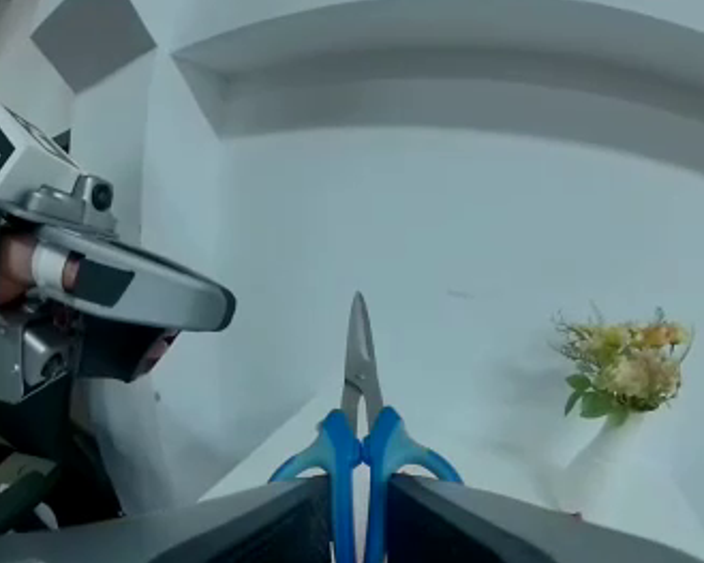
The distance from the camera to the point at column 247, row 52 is 59 cm.
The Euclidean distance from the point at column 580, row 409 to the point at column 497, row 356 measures 20 cm.
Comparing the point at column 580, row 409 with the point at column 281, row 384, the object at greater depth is the point at column 281, row 384.
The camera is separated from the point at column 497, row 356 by 55 cm.
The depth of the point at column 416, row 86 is 55 cm.
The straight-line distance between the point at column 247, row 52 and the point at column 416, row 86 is 35 cm.
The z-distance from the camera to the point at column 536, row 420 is 53 cm.
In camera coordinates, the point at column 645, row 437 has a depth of 44 cm.
